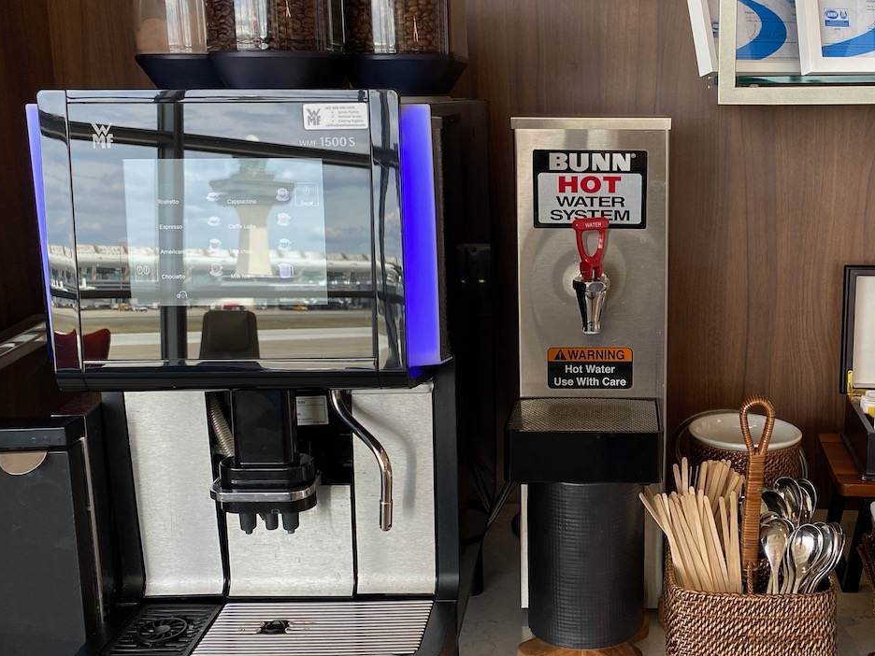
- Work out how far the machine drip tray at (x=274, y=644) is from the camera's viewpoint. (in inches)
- Roughly 51.9 in.
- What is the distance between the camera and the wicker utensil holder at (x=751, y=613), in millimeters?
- Looks like 1411 mm.
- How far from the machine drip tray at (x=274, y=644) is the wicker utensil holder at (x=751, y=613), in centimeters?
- My estimate is 43.8 cm.
